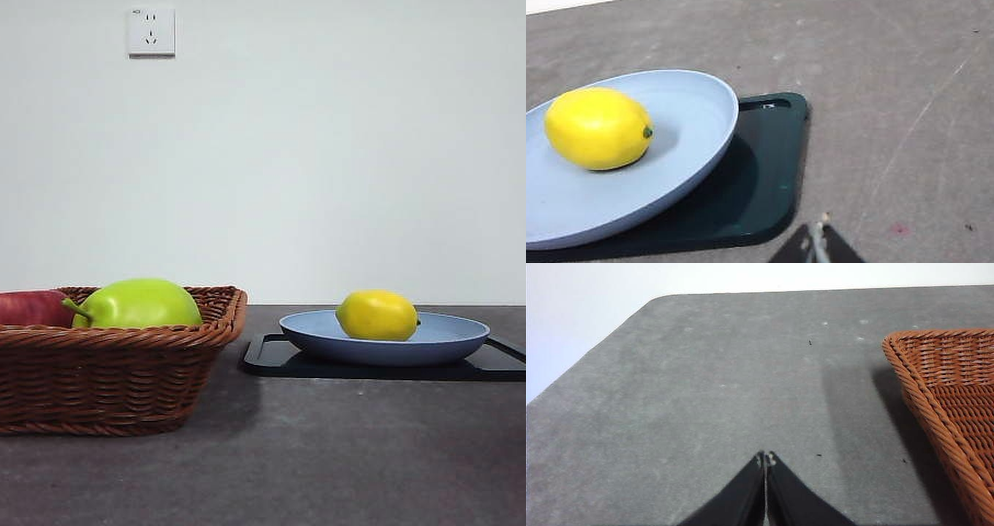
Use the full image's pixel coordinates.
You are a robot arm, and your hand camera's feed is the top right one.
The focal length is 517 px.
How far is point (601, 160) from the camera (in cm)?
34.9
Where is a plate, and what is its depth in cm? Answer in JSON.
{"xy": [542, 201], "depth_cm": 35.4}
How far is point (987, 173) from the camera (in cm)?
31.5
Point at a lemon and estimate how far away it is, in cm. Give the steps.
Location: (600, 127)
Endpoints: (599, 88), (599, 170)
Span in the image = 170 - 88 = 82 px
Real span ≈ 5.6 cm
Distance = focal length * real span / span in the image = 517 * 5.6 / 82 = 35.3 cm
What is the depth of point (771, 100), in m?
0.42
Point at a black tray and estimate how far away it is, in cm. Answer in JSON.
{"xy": [761, 174], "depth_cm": 34.4}
